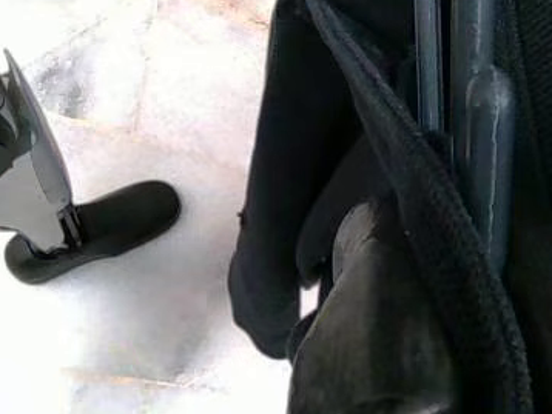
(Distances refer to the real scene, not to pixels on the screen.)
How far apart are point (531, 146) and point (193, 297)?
648 mm

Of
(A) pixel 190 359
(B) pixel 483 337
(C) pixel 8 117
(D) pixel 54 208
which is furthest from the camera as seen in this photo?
(A) pixel 190 359

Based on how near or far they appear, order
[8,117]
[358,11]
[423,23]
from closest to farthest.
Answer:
1. [423,23]
2. [358,11]
3. [8,117]

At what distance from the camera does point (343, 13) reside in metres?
0.111

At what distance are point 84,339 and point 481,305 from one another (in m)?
0.687

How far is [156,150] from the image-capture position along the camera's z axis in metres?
0.763

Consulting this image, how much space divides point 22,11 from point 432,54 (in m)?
0.833

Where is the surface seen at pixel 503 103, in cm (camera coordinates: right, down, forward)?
(2.6, -1.2, 6.8)

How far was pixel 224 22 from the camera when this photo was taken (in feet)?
2.628

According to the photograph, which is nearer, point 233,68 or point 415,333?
point 415,333

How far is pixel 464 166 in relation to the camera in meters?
0.071

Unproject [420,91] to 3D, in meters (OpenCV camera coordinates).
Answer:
(0.019, -0.015, 0.079)

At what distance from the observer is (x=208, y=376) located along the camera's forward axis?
68.7cm

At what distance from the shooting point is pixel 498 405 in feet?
0.183

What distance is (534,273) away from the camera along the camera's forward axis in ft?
0.209

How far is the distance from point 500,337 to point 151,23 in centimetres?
80.8

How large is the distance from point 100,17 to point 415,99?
31.39 inches

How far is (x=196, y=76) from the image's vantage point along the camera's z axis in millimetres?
783

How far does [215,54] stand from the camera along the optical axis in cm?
79.0

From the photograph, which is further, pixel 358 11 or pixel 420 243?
pixel 358 11

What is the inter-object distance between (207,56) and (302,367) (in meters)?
0.761

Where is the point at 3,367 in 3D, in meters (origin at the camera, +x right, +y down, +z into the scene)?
(-0.278, 0.165, 0.689)

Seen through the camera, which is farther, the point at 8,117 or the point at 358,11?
the point at 8,117
